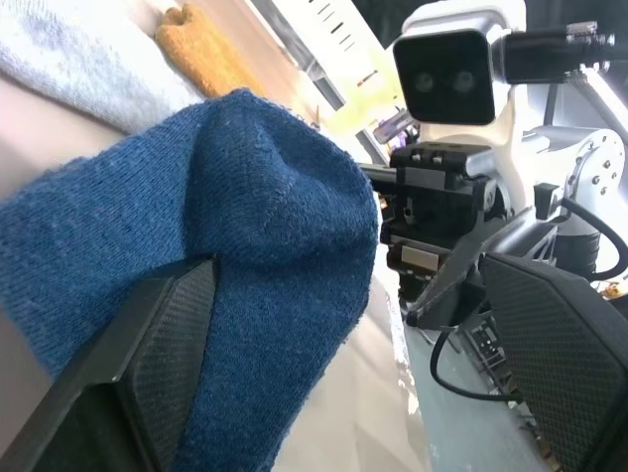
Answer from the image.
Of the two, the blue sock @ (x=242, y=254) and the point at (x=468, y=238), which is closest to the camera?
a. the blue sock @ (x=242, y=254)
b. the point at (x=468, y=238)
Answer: a
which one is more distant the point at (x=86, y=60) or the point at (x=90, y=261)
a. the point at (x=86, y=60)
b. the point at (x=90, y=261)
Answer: a
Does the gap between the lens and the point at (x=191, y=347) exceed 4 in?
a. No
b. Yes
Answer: a
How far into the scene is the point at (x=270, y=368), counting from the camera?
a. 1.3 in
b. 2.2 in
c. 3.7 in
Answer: c
